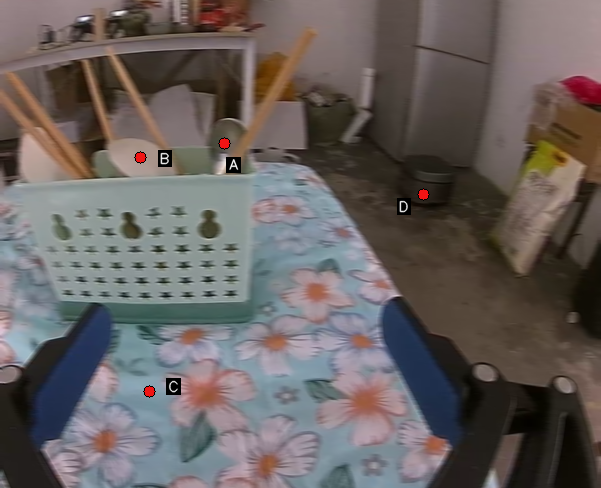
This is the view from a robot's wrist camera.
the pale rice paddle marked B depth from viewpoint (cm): 21.5
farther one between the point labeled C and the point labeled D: point labeled D
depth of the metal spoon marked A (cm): 24.7
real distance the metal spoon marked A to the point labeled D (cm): 148.6
